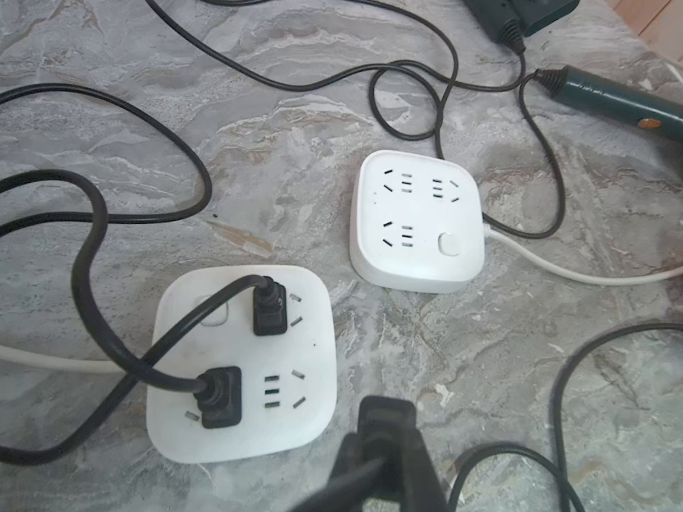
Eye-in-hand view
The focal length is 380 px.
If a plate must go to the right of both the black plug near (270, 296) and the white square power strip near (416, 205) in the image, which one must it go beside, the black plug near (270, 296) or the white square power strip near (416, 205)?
the white square power strip
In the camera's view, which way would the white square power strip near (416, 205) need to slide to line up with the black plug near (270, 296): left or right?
left
